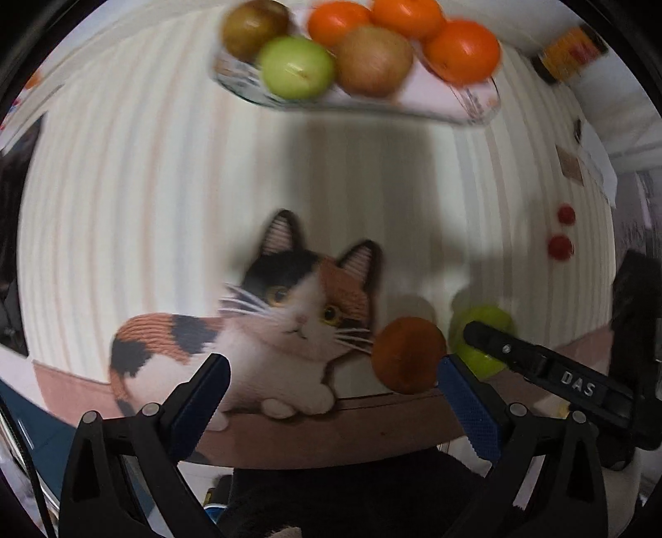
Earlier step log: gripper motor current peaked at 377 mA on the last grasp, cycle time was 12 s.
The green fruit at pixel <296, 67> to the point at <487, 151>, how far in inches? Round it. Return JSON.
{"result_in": 8}
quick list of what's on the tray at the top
orange, green and brown round fruits
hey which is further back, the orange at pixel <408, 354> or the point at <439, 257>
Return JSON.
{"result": "point at <439, 257>"}
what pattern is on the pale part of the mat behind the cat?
soft vertical stripes
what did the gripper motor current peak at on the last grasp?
It peaked at 377 mA.
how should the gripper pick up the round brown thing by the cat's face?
Centre the jaws around it and close gently so it doesn't roll away or get squashed.
